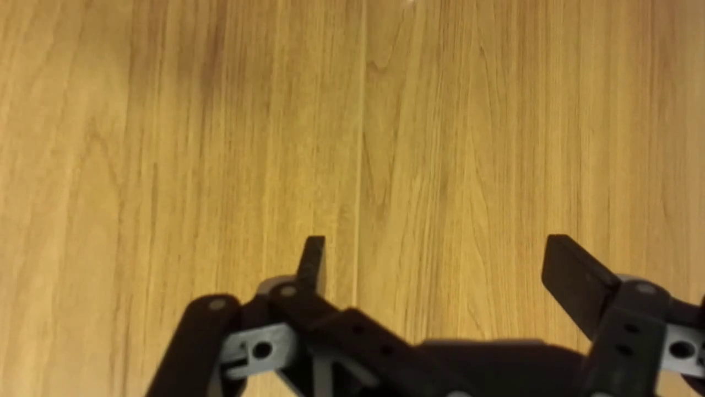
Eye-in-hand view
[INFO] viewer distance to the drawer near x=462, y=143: 11.1 inches
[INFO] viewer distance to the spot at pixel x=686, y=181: 16.4 inches
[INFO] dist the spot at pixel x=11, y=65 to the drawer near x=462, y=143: 9.7 inches
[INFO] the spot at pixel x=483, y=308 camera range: 11.3 inches
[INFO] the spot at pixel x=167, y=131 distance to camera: 7.7 inches
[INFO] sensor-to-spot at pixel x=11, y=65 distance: 6.7 inches
